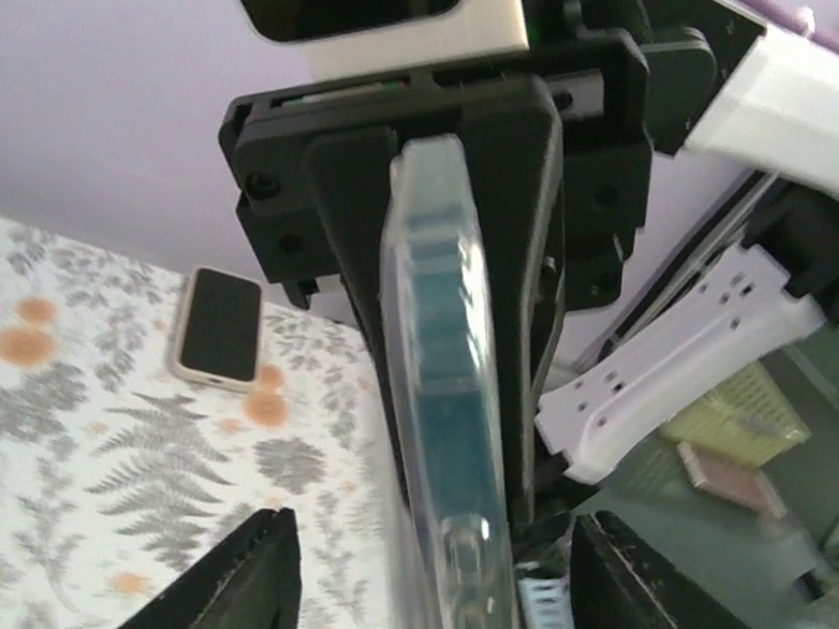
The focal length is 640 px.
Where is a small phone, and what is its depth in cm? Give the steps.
Pixel: (222, 308)
Edge pixels: (179, 319), (259, 337)
Span in the image = √((259 - 179)² + (337 - 319)²) = 82 px
True span ≈ 7.4 cm
Distance = focal length × true span / span in the image = 640 × 7.4 / 82 = 57.8 cm
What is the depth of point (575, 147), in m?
0.160
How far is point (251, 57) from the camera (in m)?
0.580
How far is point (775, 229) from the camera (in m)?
0.406
